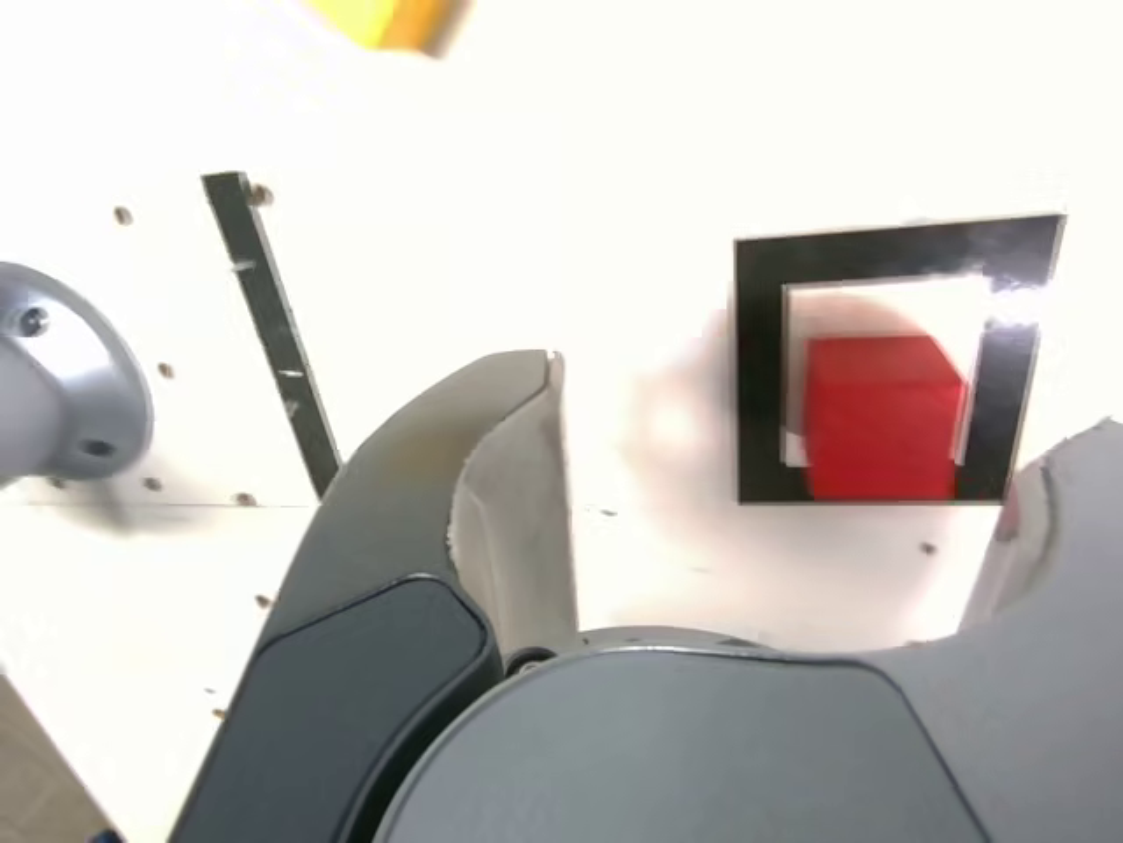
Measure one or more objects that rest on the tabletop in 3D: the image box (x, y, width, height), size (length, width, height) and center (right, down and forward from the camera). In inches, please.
1. red cube: [804, 335, 163, 167], [1.7, 1.5, 1.7], [4.0, -0.2, 8.8] in

